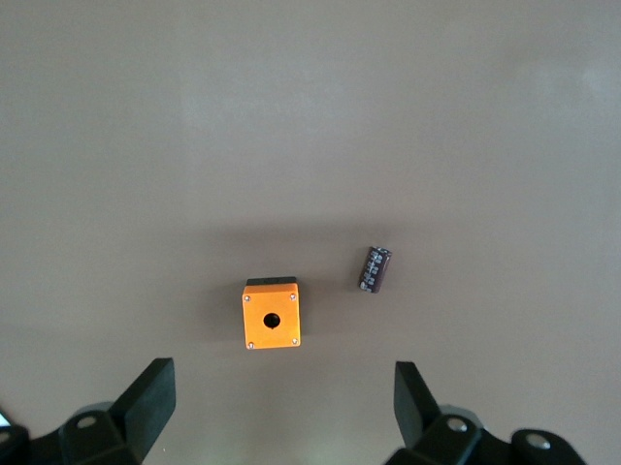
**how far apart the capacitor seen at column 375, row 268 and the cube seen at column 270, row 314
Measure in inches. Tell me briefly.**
About 6 inches.

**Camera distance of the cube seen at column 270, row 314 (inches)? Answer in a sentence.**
It's 20 inches away.

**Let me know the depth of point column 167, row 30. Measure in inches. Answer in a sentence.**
It's 18 inches away.

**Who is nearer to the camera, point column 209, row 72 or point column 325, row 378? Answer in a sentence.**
It looks like point column 209, row 72 is nearer.

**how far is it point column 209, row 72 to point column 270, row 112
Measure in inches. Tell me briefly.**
Close to 4 inches.

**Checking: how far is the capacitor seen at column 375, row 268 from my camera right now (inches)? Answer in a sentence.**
Its depth is about 21 inches.

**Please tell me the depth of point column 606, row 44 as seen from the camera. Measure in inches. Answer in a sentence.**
It's 20 inches away.

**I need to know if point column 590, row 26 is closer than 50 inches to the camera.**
Yes.

